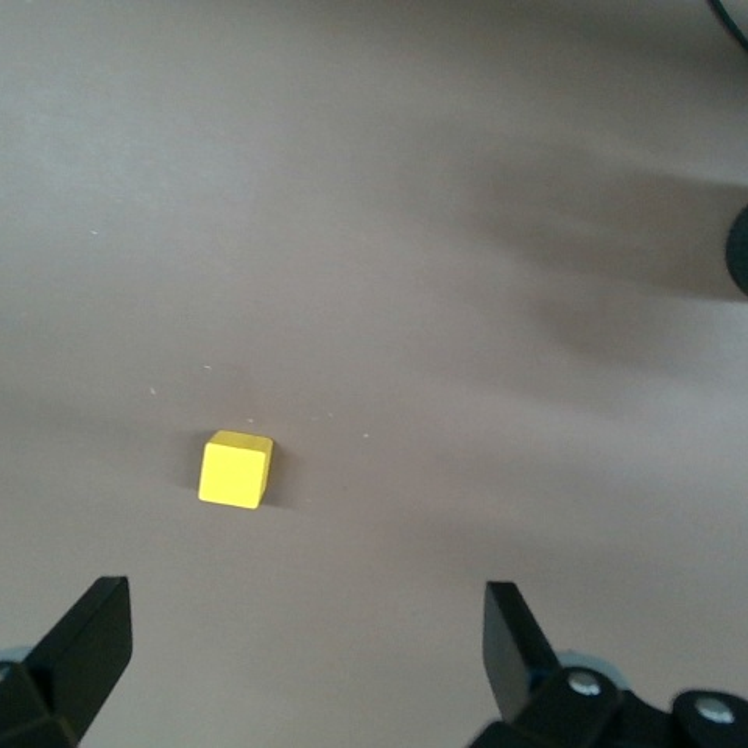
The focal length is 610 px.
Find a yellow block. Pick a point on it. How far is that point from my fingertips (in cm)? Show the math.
Where the fingertips would meet: pixel (313, 595), depth ≈ 16.4 cm
Yellow block: pixel (236, 458), depth ≈ 49.2 cm
Forward = object depth - fingertip depth = 49.2 - 16.4 = 32.8 cm
Right of the fingertips ≈ -8.4 cm
Down from the fingertips ≈ 0.7 cm
Straight-line distance = √(forward² + right² + down²) = √(32.8² + (-8.4)² + 0.7²) = 33.9 cm
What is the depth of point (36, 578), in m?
0.562
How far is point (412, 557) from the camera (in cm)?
55.6
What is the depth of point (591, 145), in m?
0.499
